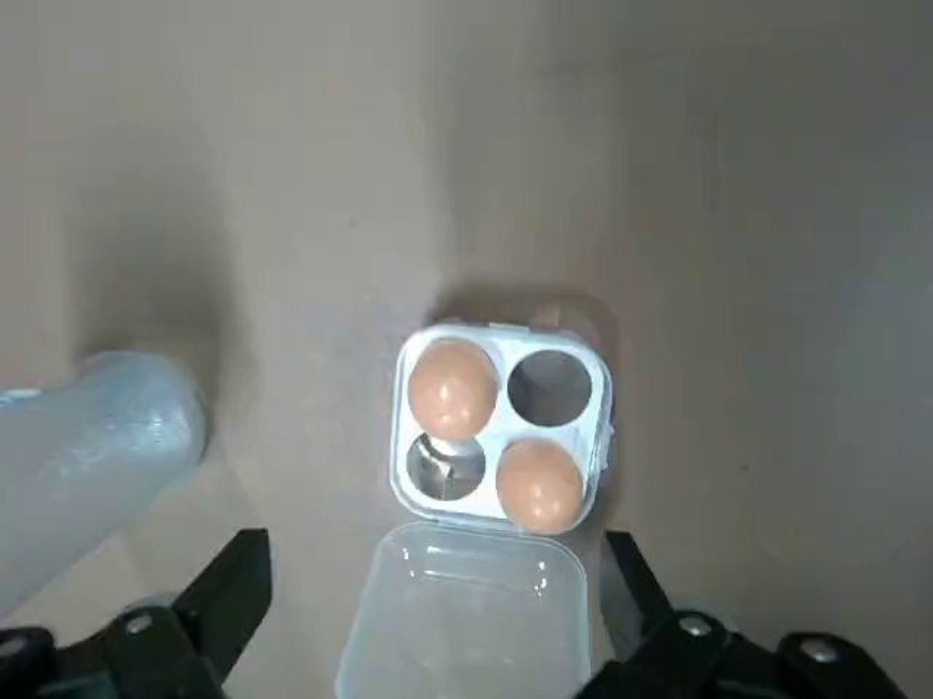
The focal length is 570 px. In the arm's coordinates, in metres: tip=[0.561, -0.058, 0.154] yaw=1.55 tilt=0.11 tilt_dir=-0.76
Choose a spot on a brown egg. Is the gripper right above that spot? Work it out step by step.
Brown egg: at (452, 382)
Going straight down, the gripper lands at: (470, 427)
Gap right in the picture ≈ -0.007 m
Gap up in the picture ≈ 0.020 m
Picture right, in the arm's axes = (cos(yaw), sin(yaw)) = (cos(1.55), sin(1.55)) = (0.021, 1.000)
Picture up, in the arm's axes = (-sin(yaw), cos(yaw)) = (-1.000, 0.021)
Move = gap right × picture right + gap up × picture up = -0.007 × (0.021, 1.000) + 0.020 × (-1.000, 0.021) = (-0.020, -0.007) m
Target = tip + move = (0.561, -0.058) + (-0.020, -0.007) = (0.541, -0.065) m
Length of the move = √((-0.020)² + (-0.007)²) = 0.021 m
Lined up (within 0.02 m)? 0.021 ≥ 0.02, so no
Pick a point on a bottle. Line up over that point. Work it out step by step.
Bottle: at (92, 444)
Going straight down, the gripper lands at: (470, 427)
Gap right in the picture ≈ -0.169 m
Gap up in the picture ≈ -0.008 m
Picture right, in the arm's axes = (cos(yaw), sin(yaw)) = (cos(1.55), sin(1.55)) = (0.021, 1.000)
Picture up, in the arm's axes = (-sin(yaw), cos(yaw)) = (-1.000, 0.021)
Move = gap right × picture right + gap up × picture up = -0.169 × (0.021, 1.000) + (-0.008) × (-1.000, 0.021) = (0.004, -0.169) m
Target = tip + move = (0.561, -0.058) + (0.004, -0.169) = (0.565, -0.227) m
Length of the move = √(0.004² + (-0.169)²) = 0.169 m
Lined up already (within 0.02 m)? 0.169 ≥ 0.02, so no
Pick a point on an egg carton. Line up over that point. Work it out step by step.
Egg carton: at (442, 498)
Going straight down, the gripper lands at: (470, 427)
Gap right in the picture ≈ -0.017 m
Gap up in the picture ≈ -0.048 m
Picture right, in the arm's axes = (cos(yaw), sin(yaw)) = (cos(1.55), sin(1.55)) = (0.021, 1.000)
Picture up, in the arm's axes = (-sin(yaw), cos(yaw)) = (-1.000, 0.021)
Move = gap right × picture right + gap up × picture up = -0.017 × (0.021, 1.000) + (-0.048) × (-1.000, 0.021) = (0.048, -0.018) m
Target = tip + move = (0.561, -0.058) + (0.048, -0.018) = (0.609, -0.076) m
Length of the move = √(0.048² + (-0.018)²) = 0.051 m
Lined up already (within 0.02 m)? 0.051 ≥ 0.02, so no
